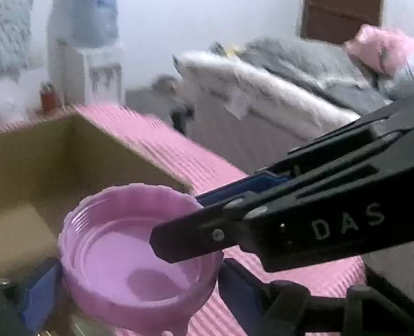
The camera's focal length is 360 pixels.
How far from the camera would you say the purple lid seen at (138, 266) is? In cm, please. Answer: 14.1 centimeters
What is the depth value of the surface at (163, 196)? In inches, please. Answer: 6.2 inches
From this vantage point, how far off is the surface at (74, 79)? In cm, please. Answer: 177.9 centimeters
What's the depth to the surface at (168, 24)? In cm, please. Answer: 211.0 centimeters
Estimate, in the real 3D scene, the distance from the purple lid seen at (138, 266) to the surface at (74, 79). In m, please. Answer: 1.839 meters
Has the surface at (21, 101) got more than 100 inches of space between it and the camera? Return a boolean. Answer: false
